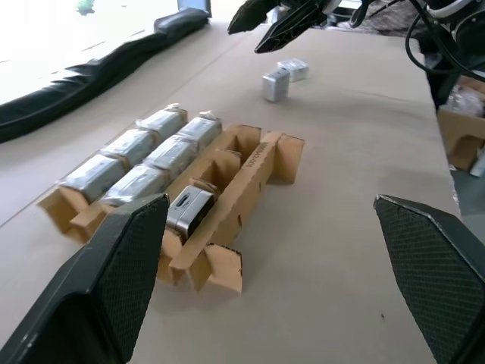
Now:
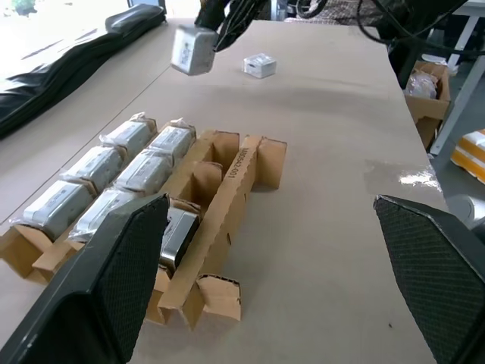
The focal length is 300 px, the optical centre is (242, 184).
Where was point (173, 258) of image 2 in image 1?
[186, 227]
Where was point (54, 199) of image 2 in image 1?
[93, 170]
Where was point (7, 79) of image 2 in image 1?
[66, 68]
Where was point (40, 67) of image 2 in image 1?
[93, 60]
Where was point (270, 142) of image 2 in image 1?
[288, 139]
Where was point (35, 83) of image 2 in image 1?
[87, 74]
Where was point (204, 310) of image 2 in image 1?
[209, 279]
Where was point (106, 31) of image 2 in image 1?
[153, 31]
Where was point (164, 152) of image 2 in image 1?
[190, 139]
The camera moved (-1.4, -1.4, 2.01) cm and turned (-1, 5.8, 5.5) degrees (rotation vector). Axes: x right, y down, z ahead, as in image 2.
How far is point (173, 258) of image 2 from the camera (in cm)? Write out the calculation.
Match in image 1: (186, 227)
Lens distortion: small
Corrected for the turn = (186, 227) rotated by (1, -5.8, -5.5) degrees = (158, 229)
Parallax in y = 229 - 258 = -29 px
Pixels from centre = 229 - 184 = 45 px
Depth = (focal length * move down - pixels from centre * move ahead) / parallax = (300 * (-1.4) - 45 * 2.01) / (-29) = (-420 - 90.45) / (-29) = -510.45 / (-29) = 17.6 cm
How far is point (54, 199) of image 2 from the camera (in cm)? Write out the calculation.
Match in image 1: (93, 170)
Lens distortion: small
Corrected for the turn = (93, 170) rotated by (1, -5.8, -5.5) degrees = (52, 180)
Parallax in y = 180 - 199 = -19 px
Pixels from centre = 180 - 184 = -4 px
Depth = (focal length * move down - pixels from centre * move ahead) / parallax = (300 * (-1.4) - (-4) * 2.01) / (-19) = (-420 - (-8.04)) / (-19) = -411.96 / (-19) = 21.7 cm
